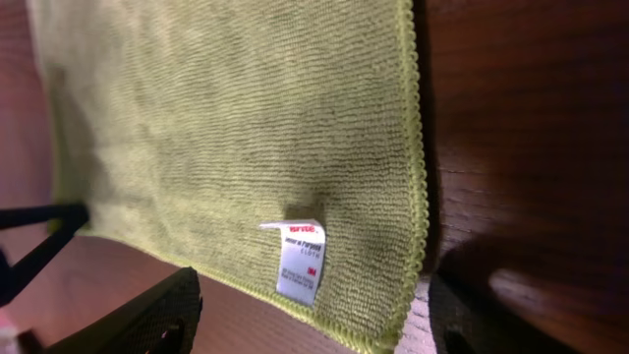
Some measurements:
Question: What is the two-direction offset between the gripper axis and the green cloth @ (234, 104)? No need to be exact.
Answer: 0.03 meters to the left, then 0.04 meters up.

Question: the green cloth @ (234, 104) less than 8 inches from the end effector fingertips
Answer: Yes

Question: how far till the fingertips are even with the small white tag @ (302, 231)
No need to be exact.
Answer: About 0.03 meters.

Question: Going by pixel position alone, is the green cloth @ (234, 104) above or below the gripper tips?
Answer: Above.

